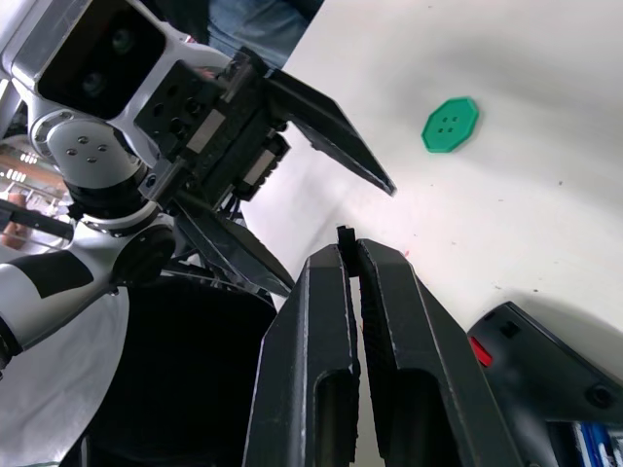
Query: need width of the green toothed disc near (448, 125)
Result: 4.7 cm
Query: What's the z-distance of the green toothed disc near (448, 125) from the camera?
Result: 28.6 cm
